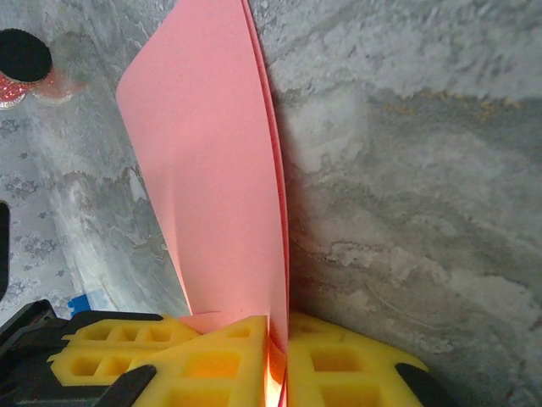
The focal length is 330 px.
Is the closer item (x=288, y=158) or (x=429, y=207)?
(x=429, y=207)

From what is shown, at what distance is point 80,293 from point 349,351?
0.62 metres

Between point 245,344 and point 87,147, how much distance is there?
0.22 meters

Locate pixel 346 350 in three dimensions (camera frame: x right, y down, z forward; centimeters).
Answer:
(1.6, 3.1, 7.1)

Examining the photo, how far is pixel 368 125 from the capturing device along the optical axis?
61 mm

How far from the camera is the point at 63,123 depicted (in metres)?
0.29

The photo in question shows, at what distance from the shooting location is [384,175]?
0.06 metres

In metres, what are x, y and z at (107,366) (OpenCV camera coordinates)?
(-0.060, 0.060, 0.120)

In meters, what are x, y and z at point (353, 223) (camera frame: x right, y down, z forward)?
(0.017, 0.004, 0.070)

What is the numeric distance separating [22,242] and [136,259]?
52.7 cm

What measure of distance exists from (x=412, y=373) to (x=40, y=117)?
459 mm

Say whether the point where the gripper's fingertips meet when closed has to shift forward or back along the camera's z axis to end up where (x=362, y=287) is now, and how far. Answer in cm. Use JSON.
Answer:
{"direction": "back", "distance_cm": 2.1}

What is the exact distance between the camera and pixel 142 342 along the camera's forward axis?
0.442ft

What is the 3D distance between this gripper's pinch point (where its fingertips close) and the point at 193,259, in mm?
54

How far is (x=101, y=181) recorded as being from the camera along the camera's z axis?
0.23m

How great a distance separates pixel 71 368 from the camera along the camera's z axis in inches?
4.65

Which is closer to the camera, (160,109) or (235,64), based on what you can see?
(235,64)

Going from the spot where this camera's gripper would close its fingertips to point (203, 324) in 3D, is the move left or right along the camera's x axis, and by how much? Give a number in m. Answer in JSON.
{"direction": "left", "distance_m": 0.030}

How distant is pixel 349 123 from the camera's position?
64 mm

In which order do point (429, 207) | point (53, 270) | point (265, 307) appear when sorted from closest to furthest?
point (429, 207)
point (265, 307)
point (53, 270)

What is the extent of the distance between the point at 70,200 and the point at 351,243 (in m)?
0.38

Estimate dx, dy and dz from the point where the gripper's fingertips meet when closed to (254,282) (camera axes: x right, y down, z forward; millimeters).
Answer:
(-7, -11, 9)

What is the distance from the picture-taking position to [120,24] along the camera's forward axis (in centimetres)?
13.6

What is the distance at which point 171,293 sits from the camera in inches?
6.91

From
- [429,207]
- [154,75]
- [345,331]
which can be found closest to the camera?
[429,207]

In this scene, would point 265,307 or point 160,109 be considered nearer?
point 265,307

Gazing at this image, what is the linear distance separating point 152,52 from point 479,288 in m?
0.12
